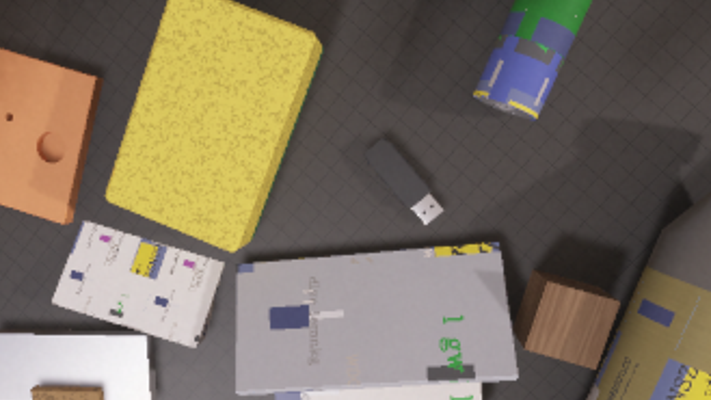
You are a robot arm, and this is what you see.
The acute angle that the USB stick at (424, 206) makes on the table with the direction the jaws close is 49°.
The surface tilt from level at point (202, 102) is 0°.
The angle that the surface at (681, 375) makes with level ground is 24°.
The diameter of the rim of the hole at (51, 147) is 1.7 centimetres.
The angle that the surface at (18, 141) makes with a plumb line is 90°.
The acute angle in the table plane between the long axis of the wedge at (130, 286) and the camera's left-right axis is 16°.
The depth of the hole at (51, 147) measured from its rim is 0.6 centimetres.
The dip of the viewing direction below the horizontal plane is 85°.
